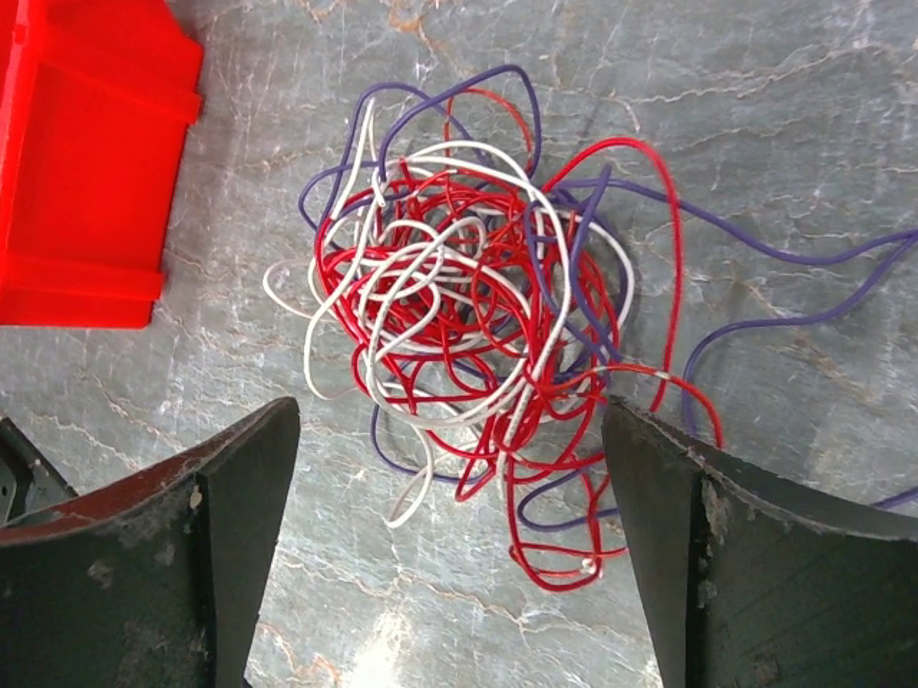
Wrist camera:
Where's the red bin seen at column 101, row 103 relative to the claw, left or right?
left
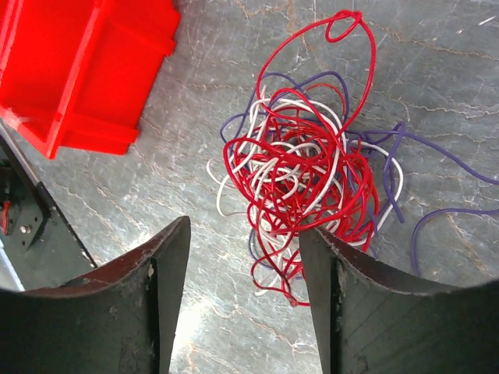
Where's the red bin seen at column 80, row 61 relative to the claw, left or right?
left
